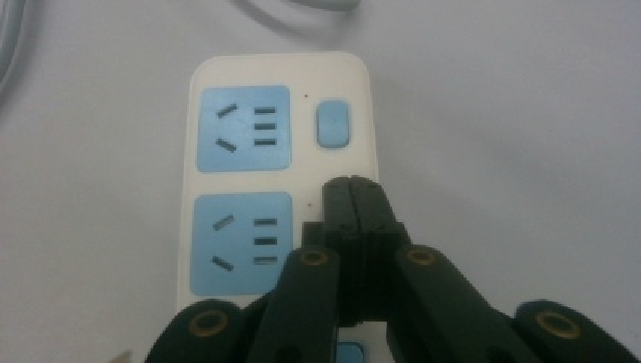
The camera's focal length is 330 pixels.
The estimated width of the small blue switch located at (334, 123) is 0.011m.
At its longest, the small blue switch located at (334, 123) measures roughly 0.018m.
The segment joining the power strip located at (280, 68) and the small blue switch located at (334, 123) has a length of 0.032m.
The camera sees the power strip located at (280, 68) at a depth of 0.128m.
